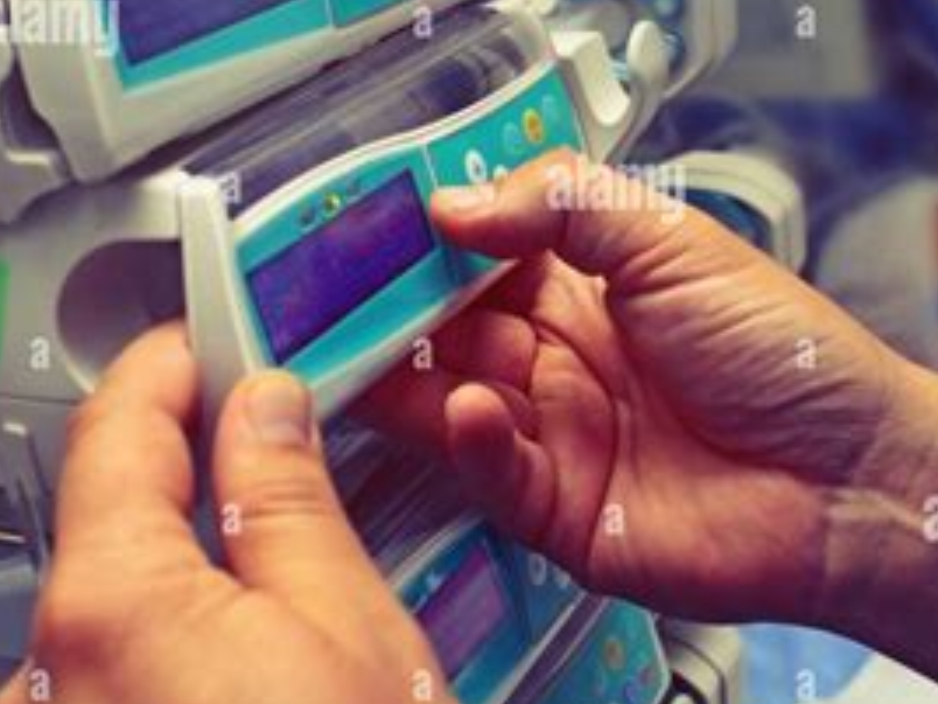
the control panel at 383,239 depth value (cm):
72.3
